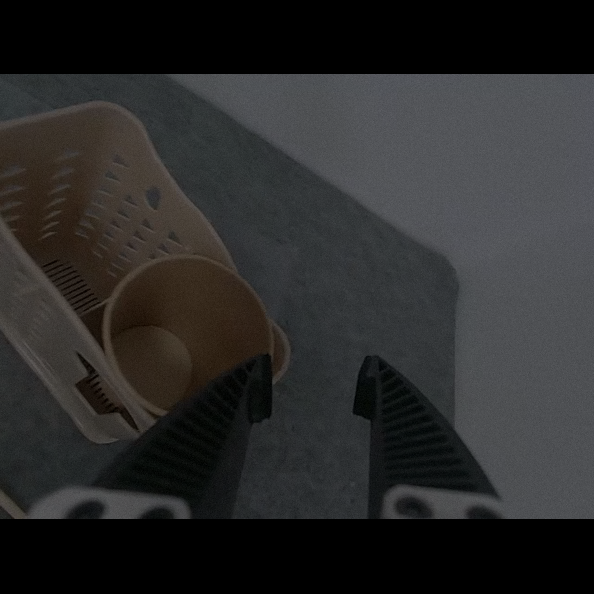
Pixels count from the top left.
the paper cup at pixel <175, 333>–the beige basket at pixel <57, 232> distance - 10.3 centimeters
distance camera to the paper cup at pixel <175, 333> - 26.3 centimeters
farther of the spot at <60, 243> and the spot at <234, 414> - the spot at <60, 243>
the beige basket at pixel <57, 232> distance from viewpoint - 27.2 centimeters
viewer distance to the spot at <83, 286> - 30.2 centimeters
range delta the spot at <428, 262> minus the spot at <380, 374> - 47.0 centimeters
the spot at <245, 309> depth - 20.8 centimeters
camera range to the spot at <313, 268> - 45.5 centimeters
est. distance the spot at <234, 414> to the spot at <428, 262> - 52.7 centimeters
